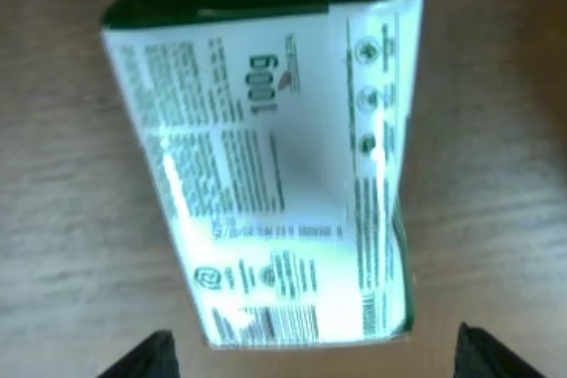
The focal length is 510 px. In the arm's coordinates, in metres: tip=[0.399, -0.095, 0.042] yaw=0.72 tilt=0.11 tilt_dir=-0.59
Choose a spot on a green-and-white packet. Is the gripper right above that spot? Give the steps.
Green-and-white packet: at (267, 176)
Spot straight below the gripper: (316, 273)
Error right in the picture ≈ -0.010 m
Error up in the picture ≈ 0.027 m
Picture right, in the arm's axes = (cos(yaw), sin(yaw)) = (cos(0.72), sin(0.72)) = (0.752, 0.659)
Picture up, in the arm's axes = (-sin(yaw), cos(yaw)) = (-0.659, 0.752)
Move = error right × picture right + error up × picture up = -0.010 × (0.752, 0.659) + 0.027 × (-0.659, 0.752) = (-0.025, 0.014) m
Target = tip + move = (0.399, -0.095) + (-0.025, 0.014) = (0.374, -0.081) m
Length of the move = √((-0.025)² + 0.014²) = 0.029 m
Lined up (within 0.02 m)? 0.029 ≥ 0.02, so no
